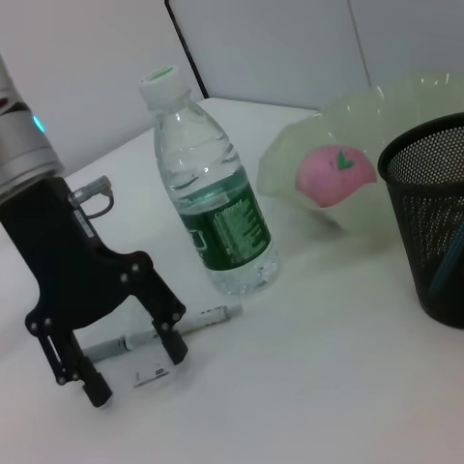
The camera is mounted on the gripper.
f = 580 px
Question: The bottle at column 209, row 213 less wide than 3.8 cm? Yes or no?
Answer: no

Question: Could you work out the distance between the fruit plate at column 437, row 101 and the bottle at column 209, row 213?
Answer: ~25.9 cm

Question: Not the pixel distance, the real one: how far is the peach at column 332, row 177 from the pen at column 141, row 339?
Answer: ~19.8 cm

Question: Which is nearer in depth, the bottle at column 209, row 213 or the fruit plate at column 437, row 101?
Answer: the bottle

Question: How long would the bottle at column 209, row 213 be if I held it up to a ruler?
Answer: ~17.9 cm

